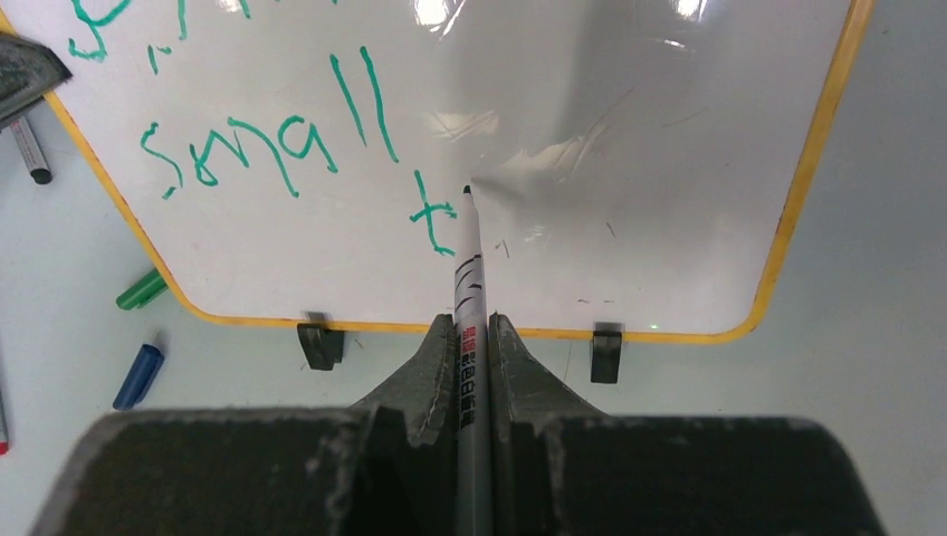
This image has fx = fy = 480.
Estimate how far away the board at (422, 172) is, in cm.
20.7
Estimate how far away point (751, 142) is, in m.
0.176
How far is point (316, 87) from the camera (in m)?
0.185
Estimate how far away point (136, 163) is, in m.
0.218
